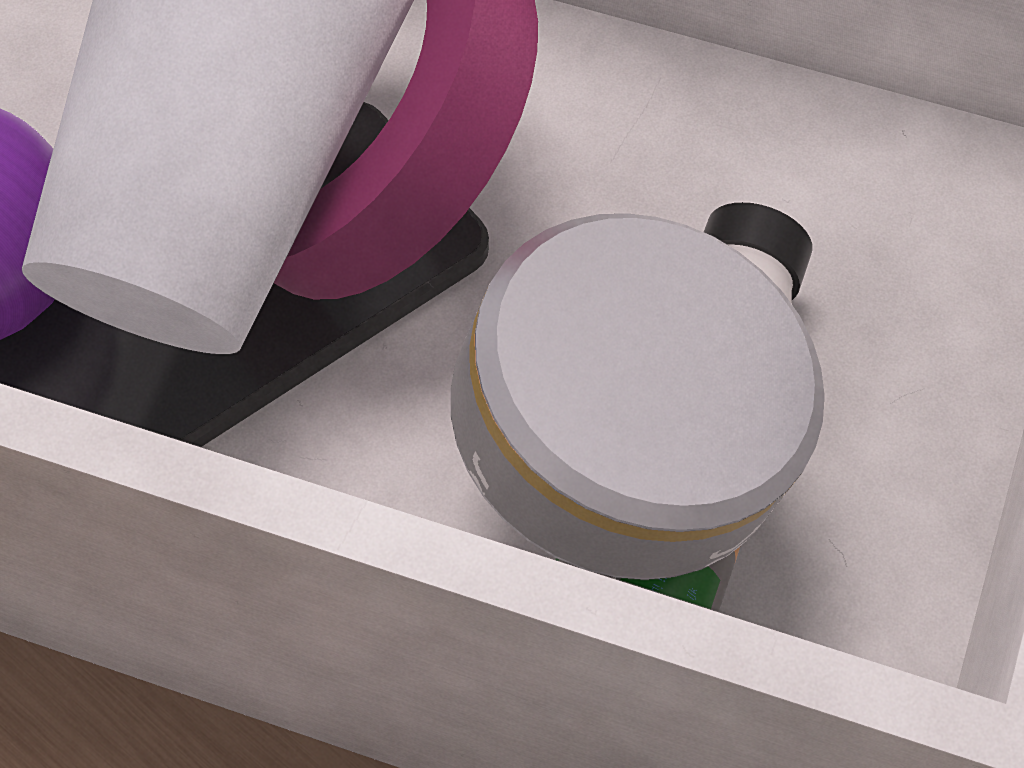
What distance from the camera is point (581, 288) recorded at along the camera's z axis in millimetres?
480

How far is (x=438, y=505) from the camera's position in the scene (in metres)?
0.55

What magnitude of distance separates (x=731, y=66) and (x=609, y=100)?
40 mm

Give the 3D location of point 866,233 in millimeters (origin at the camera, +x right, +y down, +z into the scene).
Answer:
(102, -43, 594)

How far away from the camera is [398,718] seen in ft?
1.59

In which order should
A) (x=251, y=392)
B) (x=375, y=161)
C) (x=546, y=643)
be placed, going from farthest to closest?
(x=251, y=392) > (x=375, y=161) > (x=546, y=643)

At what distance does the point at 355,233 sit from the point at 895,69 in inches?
7.45

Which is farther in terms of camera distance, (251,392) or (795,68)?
(795,68)

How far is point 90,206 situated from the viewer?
478 millimetres

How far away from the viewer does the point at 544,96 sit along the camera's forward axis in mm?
619

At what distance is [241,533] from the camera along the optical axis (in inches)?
16.61

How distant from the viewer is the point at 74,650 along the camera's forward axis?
1.729ft

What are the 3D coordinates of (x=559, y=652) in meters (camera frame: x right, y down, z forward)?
(0.010, 0.054, 0.417)

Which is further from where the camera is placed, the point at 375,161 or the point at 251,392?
the point at 251,392

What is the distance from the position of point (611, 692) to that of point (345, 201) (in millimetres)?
155

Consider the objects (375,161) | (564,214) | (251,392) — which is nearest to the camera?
(375,161)

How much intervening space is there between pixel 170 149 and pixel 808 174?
0.21m

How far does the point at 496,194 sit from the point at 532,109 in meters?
0.03

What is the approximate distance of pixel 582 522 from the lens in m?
0.46

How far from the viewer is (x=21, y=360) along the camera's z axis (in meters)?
0.56

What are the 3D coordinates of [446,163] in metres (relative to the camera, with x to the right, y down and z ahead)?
(-0.016, -0.055, 0.510)

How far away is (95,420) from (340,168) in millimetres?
184
